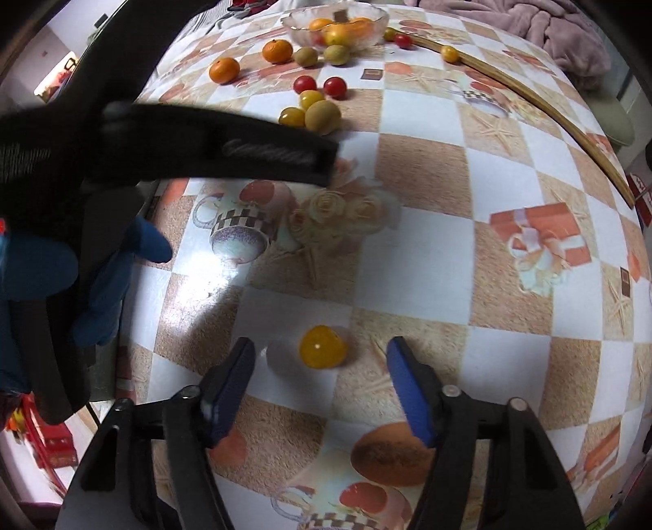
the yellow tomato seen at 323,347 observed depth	0.114 m
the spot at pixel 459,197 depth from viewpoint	0.137 m
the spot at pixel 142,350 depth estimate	0.153 m
